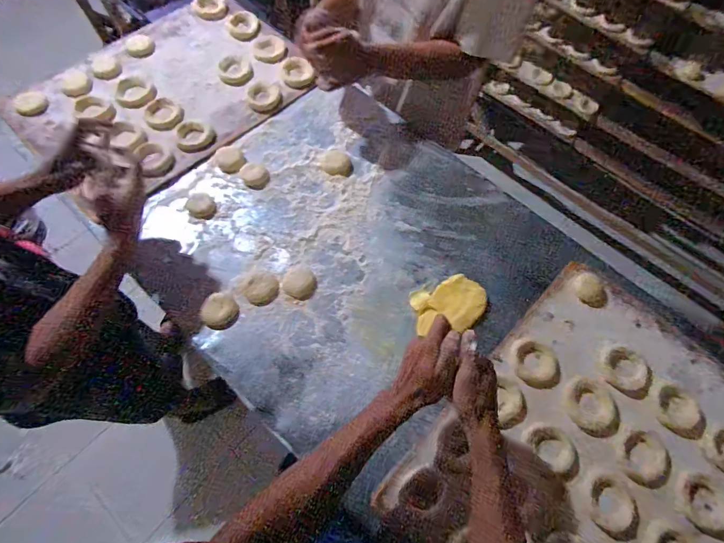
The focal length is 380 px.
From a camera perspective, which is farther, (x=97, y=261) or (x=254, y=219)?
(x=254, y=219)

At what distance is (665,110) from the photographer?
3.978ft

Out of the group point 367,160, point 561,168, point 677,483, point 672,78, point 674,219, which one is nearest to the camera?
point 677,483

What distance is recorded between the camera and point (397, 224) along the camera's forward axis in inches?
29.25

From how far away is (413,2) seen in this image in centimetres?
78.8

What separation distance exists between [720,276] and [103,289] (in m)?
1.813

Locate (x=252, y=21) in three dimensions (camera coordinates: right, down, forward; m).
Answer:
(-0.277, -0.633, 0.970)

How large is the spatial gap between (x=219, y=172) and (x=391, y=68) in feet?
1.526

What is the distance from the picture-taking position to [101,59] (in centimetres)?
91.1

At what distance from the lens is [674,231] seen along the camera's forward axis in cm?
139.8

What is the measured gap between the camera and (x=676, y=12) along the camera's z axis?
3.482ft

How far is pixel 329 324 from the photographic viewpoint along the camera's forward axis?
651 mm

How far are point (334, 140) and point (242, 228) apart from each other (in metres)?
0.280

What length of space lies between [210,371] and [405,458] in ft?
1.107

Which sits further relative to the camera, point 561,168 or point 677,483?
point 561,168

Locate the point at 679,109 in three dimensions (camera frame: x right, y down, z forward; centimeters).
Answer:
(101.4, -51.7, 117.5)

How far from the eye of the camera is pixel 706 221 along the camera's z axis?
1.268 m

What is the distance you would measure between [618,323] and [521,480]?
0.335 metres

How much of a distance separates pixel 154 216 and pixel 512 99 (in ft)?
4.845

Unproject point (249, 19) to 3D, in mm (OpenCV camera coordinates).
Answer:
(-285, -636, 968)

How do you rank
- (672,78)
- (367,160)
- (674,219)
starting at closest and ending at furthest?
1. (367,160)
2. (672,78)
3. (674,219)

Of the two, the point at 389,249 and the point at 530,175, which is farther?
the point at 530,175

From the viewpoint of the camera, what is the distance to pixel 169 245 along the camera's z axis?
69.3 centimetres
